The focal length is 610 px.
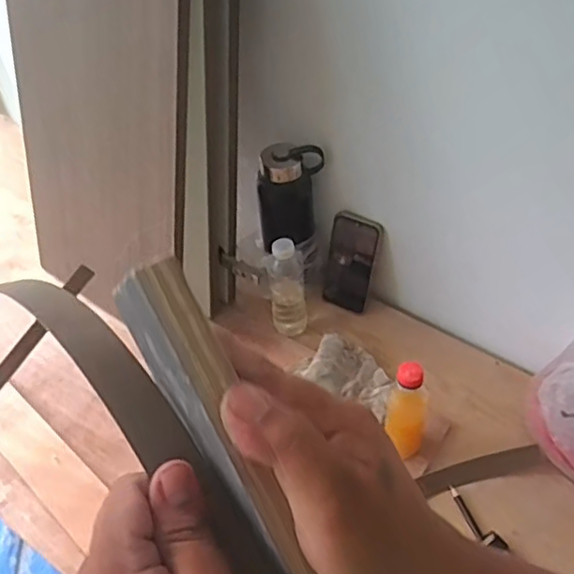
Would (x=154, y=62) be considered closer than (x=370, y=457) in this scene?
No

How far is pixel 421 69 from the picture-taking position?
79.5cm

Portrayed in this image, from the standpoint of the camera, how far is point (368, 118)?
2.903 ft

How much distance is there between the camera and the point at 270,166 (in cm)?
90.4

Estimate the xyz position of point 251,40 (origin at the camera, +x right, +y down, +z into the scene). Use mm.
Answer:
(-51, -358, 885)

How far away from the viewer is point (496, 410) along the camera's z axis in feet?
2.93

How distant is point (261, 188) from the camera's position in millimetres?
938

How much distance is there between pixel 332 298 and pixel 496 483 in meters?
0.40

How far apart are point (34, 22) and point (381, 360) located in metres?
0.70

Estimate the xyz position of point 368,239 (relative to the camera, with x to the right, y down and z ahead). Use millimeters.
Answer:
(129, -75, 965)

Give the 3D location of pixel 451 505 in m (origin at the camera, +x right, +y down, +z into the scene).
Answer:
(0.215, 0.285, 0.794)

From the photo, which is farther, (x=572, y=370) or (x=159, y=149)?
(x=159, y=149)

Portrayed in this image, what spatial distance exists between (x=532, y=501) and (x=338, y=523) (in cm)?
65.3

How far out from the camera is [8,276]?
112.9 cm

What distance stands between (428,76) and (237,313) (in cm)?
48.3

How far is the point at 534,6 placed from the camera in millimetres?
641

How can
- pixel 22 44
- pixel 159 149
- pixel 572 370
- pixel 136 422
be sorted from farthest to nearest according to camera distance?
pixel 22 44 → pixel 159 149 → pixel 572 370 → pixel 136 422

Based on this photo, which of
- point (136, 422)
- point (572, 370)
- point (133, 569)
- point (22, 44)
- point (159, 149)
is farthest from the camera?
point (22, 44)

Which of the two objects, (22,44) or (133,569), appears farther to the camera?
(22,44)

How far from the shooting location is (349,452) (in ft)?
0.80

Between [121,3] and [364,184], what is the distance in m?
0.42

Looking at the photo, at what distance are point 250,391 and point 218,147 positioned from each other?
66.1cm

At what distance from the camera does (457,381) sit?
0.93 meters
